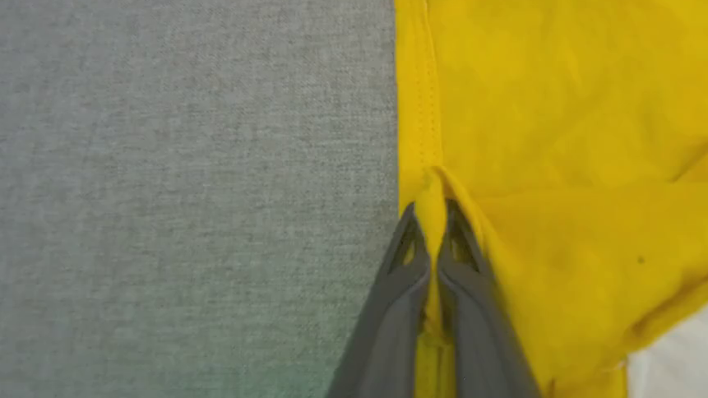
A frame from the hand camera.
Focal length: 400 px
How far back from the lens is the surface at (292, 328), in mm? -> Depth: 103 mm.
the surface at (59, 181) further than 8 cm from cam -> Yes.
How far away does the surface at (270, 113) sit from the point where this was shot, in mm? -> I'd say 122 mm.
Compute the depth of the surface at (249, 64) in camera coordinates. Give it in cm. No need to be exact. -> Roughly 13 cm.
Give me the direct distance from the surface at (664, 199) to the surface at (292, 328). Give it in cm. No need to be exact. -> About 10 cm.
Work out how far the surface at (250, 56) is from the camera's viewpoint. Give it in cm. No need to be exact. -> Approximately 13 cm.
